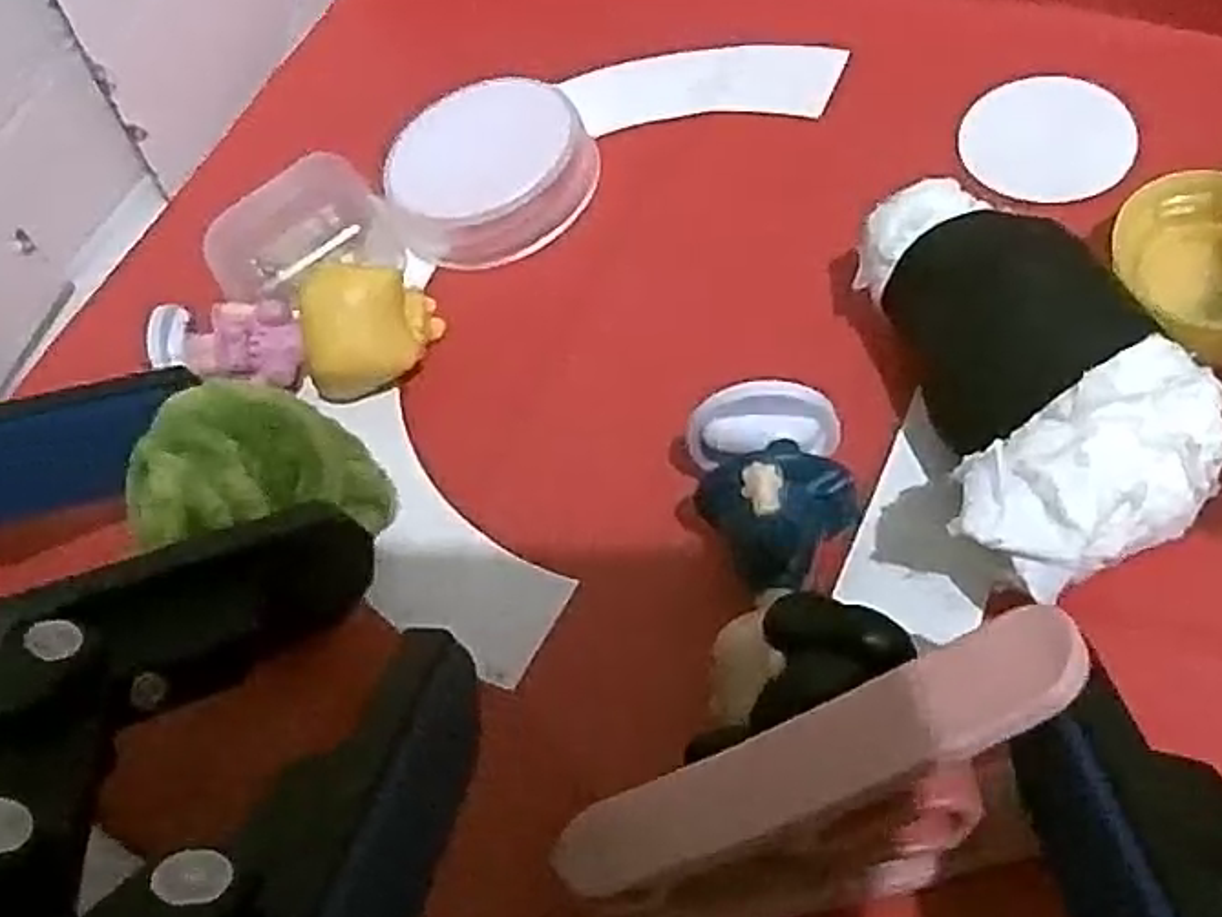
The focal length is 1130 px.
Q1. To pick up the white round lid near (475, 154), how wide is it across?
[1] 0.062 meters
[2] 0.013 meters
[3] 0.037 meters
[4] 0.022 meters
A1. [3] 0.037 meters

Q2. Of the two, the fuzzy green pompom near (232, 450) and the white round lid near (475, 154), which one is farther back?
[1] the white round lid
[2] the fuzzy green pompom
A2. [1] the white round lid

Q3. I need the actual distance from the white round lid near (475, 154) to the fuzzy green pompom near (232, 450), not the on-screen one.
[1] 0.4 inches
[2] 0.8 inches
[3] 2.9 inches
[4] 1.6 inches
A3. [3] 2.9 inches

